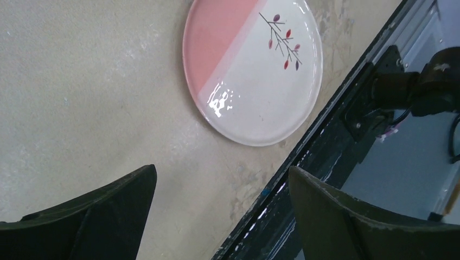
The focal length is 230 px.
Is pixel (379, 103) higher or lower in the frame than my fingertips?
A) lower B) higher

B)

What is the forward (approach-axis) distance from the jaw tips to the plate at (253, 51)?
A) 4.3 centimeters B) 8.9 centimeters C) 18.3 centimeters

C)

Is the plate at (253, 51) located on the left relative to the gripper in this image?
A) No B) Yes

A)

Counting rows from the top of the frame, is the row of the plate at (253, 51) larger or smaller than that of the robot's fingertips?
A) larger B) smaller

B)

